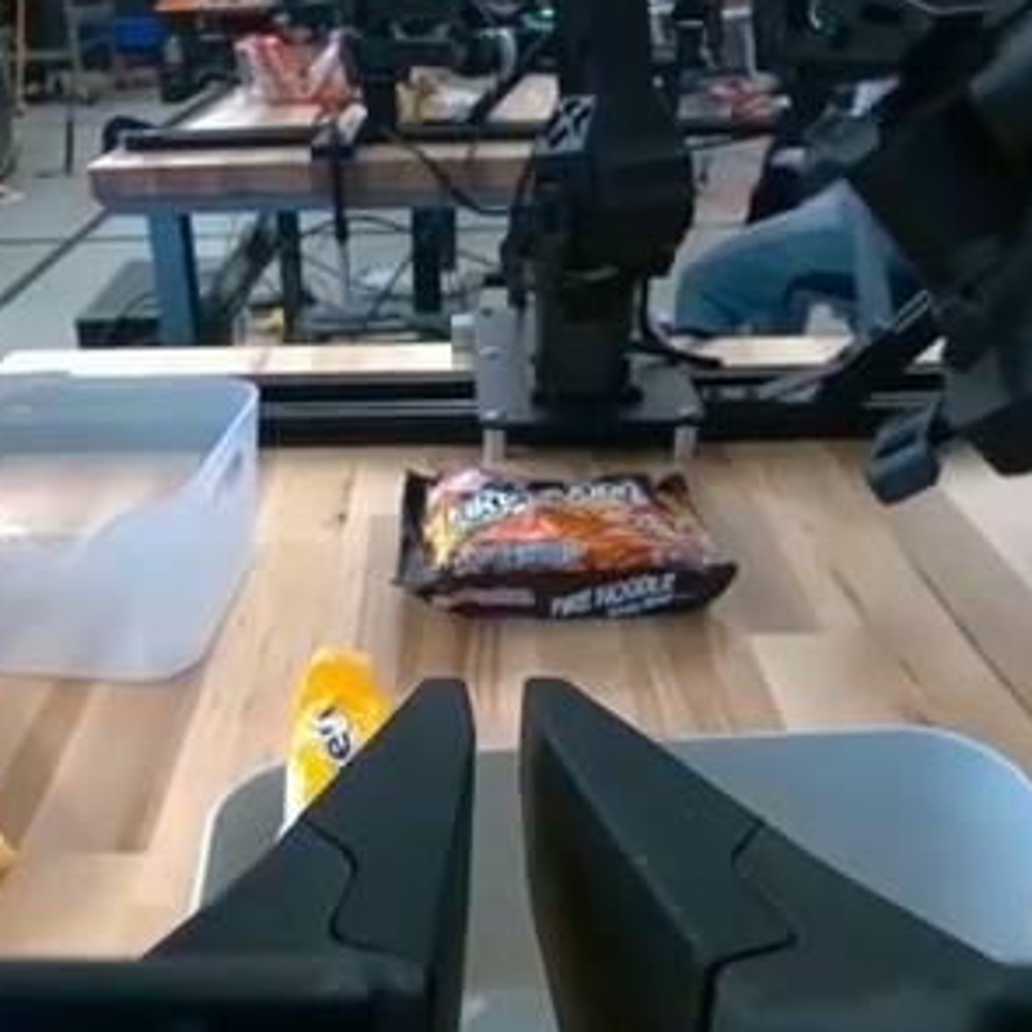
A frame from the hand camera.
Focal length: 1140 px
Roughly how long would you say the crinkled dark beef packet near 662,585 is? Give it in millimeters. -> 137 millimeters
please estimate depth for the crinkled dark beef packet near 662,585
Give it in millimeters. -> 481 millimeters
